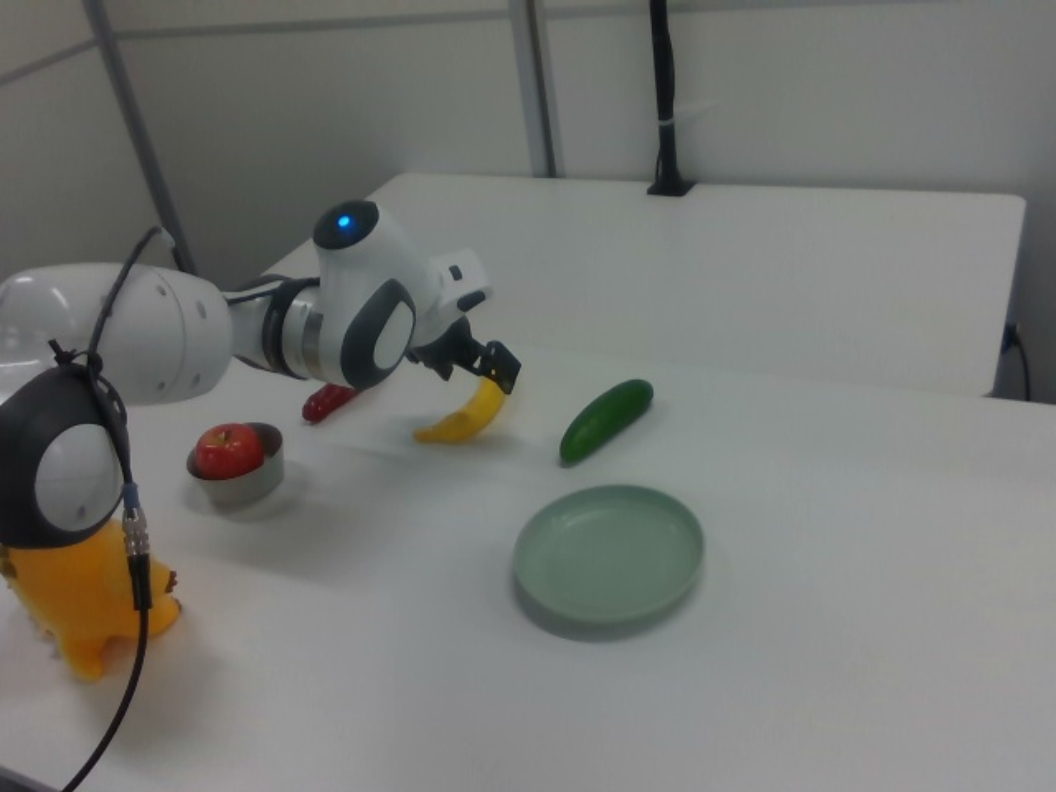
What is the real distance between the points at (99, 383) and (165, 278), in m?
0.121
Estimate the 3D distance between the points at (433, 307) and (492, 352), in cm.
11.3
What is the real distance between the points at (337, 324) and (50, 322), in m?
0.315
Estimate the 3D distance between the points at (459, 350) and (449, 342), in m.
0.024
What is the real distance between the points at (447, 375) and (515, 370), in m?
0.126
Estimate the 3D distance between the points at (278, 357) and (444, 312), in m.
0.184
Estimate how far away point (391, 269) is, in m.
0.988
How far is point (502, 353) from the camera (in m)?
1.158
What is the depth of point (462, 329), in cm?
113.4
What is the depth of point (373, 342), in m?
0.962
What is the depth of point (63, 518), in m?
0.618
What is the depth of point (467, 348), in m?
1.151
